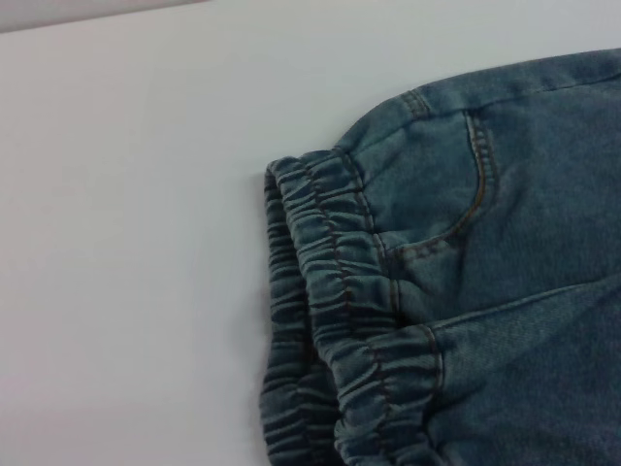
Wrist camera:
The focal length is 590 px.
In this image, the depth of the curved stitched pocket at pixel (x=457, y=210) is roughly 31 centimetres.
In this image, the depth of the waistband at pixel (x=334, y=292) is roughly 28 centimetres.
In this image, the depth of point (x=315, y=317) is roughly 27 centimetres.
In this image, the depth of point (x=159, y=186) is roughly 33 centimetres.
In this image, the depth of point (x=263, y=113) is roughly 35 centimetres.
